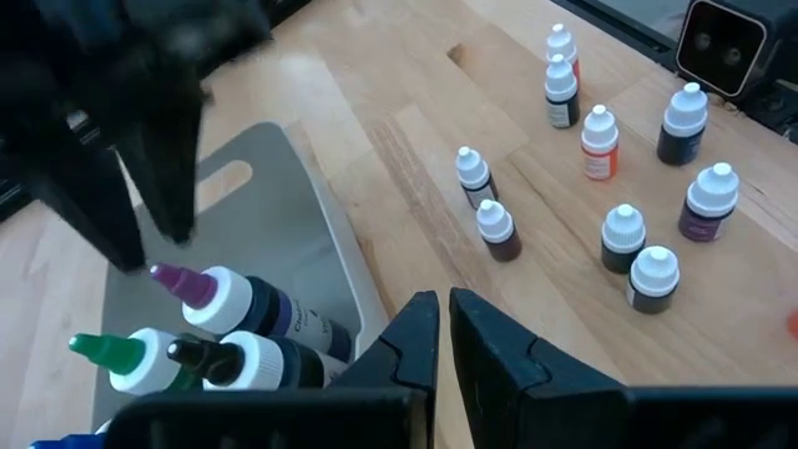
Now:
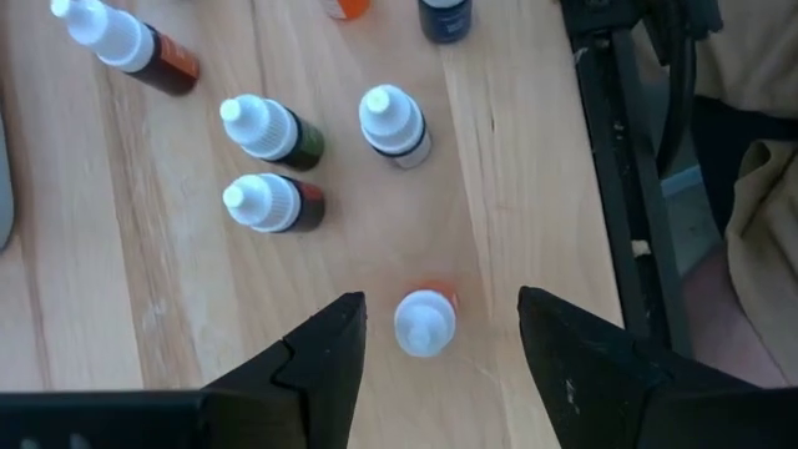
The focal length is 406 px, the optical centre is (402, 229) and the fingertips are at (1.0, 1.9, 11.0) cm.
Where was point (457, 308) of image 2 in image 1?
out of view
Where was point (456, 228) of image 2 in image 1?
[787, 262]
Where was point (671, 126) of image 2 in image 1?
out of view
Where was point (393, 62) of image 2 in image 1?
[655, 187]
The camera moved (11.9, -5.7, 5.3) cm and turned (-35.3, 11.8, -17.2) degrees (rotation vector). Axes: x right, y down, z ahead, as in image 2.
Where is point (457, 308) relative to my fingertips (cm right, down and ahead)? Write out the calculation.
Match in image 1: out of view, so can't triangulate
Estimated depth ≈ 14.5 cm
Right of the camera = (x − centre x) × depth / focal length = (457 − 402) × 14.5 / 406 = 2.0 cm
Down from the camera = (y − centre y) × depth / focal length = (308 − 229) × 14.5 / 406 = 2.8 cm
From the fingertips = (right, down, depth) − fingertips = (2.0, 2.8, 14.5) − (1.0, 1.9, 11.0) = (1.0, 0.9, 3.5) cm
If I closed now, would that point be between the fingertips? no
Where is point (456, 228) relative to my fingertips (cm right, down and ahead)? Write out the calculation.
Match in image 1: (787, 262)
Lens distortion: small
Corrected for the turn = (787, 262) rotated by (35.3, -11.8, 17.2) degrees = (682, 108)
Shift in x = 682 − 456 = 226 px
Pixels from centre = 682 − 402 = 280 px
Depth = (focal length × move right − pixels from centre × move ahead) / shift = (406 × 11.9 − 280 × 5.3) / 226 = (4831.4 − 1484) / 226 = 3347.4 / 226 = 14.8 cm
Right of the camera = (x − centre x) × depth / focal length = (456 − 402) × 14.8 / 406 = 2.0 cm
Down from the camera = (y − centre y) × depth / focal length = (228 − 229) × 14.8 / 406 = 0.0 cm
From the fingertips = (right, down, depth) − fingertips = (2.0, 0.0, 14.8) − (1.0, 1.9, 11.0) = (1.0, -1.9, 3.8) cm
If I closed now, would that point be between the fingertips? no
